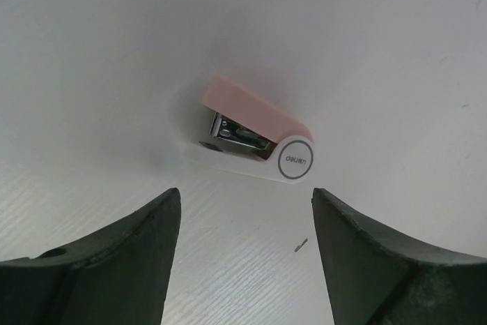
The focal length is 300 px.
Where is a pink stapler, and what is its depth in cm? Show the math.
Position in the image: (259, 145)
Endpoints: (212, 121), (313, 154)
Apparent span = sqrt((313 - 212)^2 + (154 - 121)^2) = 106 px
True span: about 5.6 cm
Distance from the camera = focal length * true span / apparent span = 300 * 5.6 / 106 = 15.8 cm
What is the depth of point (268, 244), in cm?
20.0
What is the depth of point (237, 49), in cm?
15.7
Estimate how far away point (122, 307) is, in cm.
7.9
